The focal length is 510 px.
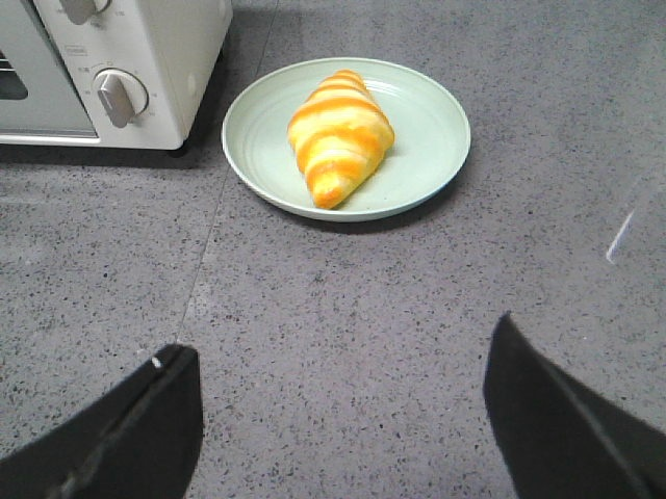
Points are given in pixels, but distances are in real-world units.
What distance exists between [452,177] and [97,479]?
33.0 cm

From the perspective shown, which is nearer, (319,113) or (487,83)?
(319,113)

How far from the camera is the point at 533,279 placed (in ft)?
1.135

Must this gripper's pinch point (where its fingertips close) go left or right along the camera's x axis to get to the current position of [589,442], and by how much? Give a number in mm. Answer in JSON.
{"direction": "right", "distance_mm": 34}

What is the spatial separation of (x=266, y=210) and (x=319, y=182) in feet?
0.161

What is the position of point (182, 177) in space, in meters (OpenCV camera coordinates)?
(-0.118, -0.048, 0.413)

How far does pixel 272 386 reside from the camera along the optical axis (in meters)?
0.300

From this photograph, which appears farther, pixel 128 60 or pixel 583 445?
pixel 128 60

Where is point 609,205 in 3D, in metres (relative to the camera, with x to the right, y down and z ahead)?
(0.210, -0.024, 0.388)

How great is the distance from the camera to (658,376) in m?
0.300

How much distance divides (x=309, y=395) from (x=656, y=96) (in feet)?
1.383

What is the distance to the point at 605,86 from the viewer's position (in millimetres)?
485

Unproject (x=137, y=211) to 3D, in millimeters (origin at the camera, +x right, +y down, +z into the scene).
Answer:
(-145, -20, 389)

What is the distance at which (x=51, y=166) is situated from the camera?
421 mm

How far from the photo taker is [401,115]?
0.450 m

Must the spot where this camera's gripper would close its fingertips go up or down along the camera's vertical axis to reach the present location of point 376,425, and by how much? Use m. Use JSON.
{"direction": "down", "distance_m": 0.072}

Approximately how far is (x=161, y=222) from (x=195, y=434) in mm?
292

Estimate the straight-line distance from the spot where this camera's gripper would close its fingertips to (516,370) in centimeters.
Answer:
3.8

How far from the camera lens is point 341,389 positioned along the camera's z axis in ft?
0.977

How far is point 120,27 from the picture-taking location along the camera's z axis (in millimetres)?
316

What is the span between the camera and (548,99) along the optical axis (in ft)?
1.557

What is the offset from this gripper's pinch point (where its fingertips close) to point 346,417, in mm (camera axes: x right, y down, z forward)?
(6, 69, 171)

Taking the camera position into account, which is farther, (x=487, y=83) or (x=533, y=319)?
(x=487, y=83)

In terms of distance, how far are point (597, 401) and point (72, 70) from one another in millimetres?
362

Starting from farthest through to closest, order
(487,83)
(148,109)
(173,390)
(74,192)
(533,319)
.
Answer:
(487,83), (74,192), (148,109), (533,319), (173,390)

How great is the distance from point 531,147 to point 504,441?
0.372m

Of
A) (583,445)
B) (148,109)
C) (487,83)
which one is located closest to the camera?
(583,445)
